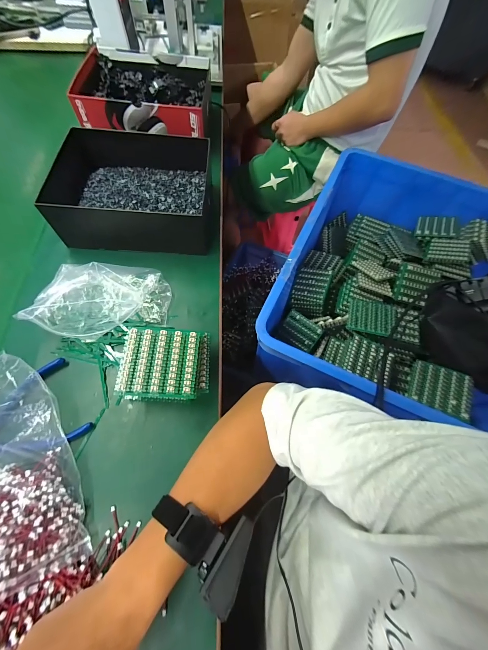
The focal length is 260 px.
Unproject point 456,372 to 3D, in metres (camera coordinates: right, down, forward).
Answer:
(0.373, 0.084, 0.459)

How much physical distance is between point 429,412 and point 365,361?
119 mm

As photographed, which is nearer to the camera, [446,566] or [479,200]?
[446,566]

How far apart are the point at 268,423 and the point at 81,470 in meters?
0.226

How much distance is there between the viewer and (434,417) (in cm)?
38.2

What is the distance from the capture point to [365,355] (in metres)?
0.475

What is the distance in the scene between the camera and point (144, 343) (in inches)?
12.52

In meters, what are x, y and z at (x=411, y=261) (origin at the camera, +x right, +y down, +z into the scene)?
(0.426, -0.161, 0.665)

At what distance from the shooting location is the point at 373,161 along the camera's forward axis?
694 mm

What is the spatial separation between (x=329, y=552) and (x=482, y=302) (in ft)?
1.639

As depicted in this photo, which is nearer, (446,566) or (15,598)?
(446,566)

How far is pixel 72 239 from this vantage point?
417mm

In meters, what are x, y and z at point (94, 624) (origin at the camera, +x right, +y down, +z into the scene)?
(-0.112, 0.226, 0.197)

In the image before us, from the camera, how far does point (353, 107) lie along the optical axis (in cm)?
65.5

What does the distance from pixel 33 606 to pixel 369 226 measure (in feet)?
3.009

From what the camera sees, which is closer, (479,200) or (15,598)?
(15,598)

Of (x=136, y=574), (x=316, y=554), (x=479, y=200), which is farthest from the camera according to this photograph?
(x=479, y=200)

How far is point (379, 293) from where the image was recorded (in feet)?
1.937

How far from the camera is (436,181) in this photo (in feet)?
2.257

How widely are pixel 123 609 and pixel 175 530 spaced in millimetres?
59

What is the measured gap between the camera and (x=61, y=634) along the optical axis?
0.632 ft

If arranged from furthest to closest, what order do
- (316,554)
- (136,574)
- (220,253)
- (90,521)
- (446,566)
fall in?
(220,253)
(316,554)
(90,521)
(136,574)
(446,566)
